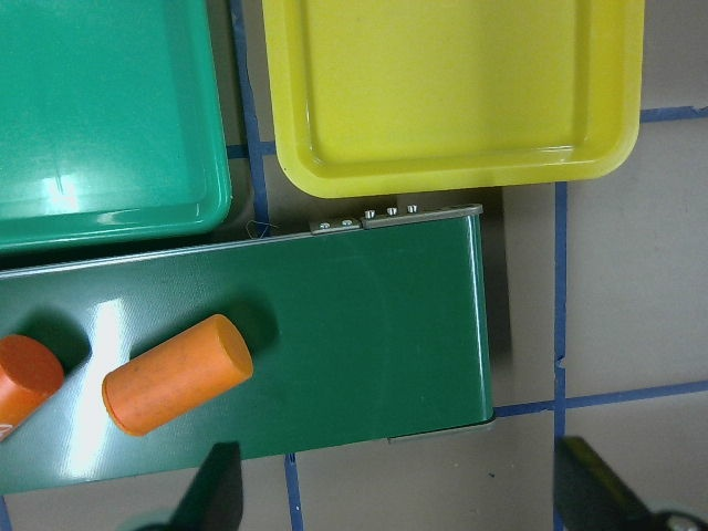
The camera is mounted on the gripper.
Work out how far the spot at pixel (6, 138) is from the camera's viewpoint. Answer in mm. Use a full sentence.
From the viewpoint of this photo, the spot at pixel (6, 138) is 366 millimeters away.

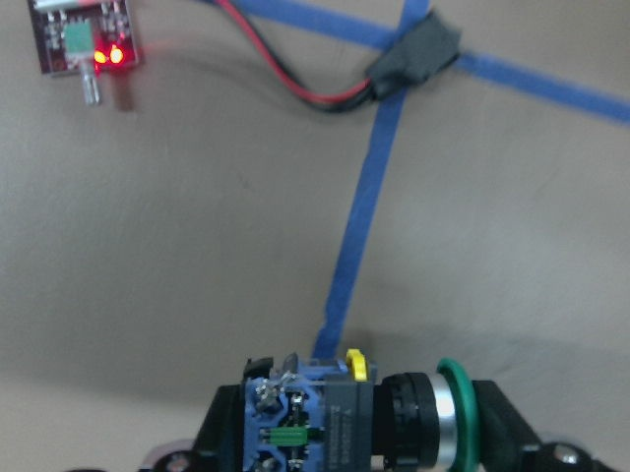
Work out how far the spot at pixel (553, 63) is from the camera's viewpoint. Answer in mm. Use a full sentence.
From the viewpoint of this photo, the spot at pixel (553, 63) is 196 millimeters away.

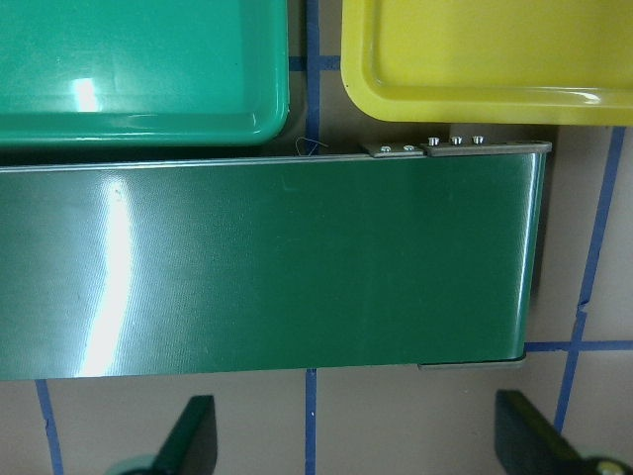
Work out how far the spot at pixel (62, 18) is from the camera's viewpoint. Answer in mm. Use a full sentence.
From the viewpoint of this photo, the spot at pixel (62, 18) is 318 millimeters away.

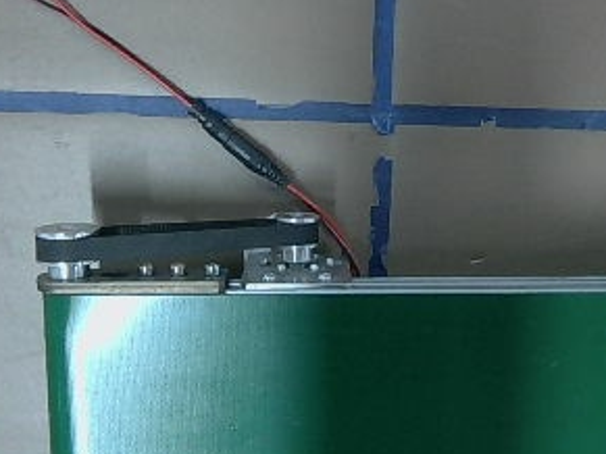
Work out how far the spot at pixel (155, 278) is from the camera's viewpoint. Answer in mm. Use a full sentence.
From the viewpoint of this photo, the spot at pixel (155, 278) is 424 millimeters away.

